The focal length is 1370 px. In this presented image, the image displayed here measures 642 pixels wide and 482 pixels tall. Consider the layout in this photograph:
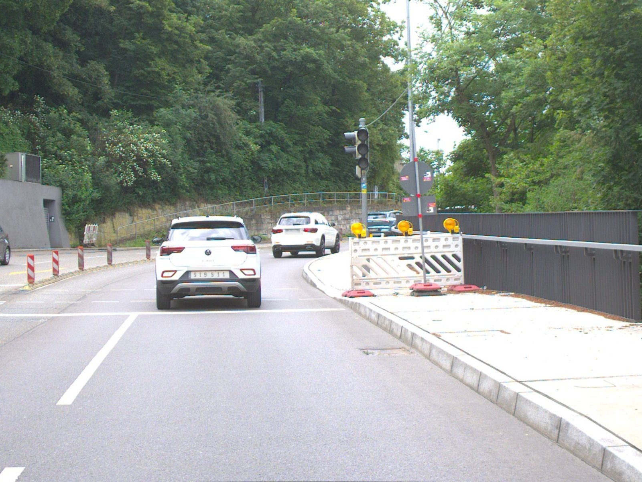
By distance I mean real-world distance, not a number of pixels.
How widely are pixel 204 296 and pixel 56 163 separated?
142 ft

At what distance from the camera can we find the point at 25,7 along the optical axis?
5945 cm

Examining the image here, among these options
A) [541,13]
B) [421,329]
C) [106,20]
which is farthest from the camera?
[106,20]

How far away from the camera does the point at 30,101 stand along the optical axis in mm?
67710

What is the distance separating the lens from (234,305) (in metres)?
24.2

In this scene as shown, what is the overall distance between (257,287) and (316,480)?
1408 cm

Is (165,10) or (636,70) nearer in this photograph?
(636,70)

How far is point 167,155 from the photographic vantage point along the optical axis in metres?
69.5

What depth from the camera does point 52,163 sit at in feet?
205

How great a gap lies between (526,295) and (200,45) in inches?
2225

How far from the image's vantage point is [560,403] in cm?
999

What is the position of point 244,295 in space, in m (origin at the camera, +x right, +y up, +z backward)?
(-1.24, -0.87, -22.45)

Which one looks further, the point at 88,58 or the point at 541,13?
the point at 88,58

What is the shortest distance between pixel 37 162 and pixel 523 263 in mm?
41636

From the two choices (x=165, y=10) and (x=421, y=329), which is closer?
(x=421, y=329)

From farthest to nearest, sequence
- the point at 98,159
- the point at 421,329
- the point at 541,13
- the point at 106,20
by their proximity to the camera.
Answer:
the point at 106,20, the point at 98,159, the point at 541,13, the point at 421,329

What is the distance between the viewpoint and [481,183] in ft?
170

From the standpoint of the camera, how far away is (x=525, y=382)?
1121 centimetres

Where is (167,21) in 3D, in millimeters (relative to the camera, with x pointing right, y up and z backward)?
(-8319, 11873, -74705)

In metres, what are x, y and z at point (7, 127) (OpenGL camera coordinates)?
(-14.44, 5.20, -63.25)

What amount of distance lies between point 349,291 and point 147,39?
51.2 metres

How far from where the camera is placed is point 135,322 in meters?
20.3

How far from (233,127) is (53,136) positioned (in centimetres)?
1204
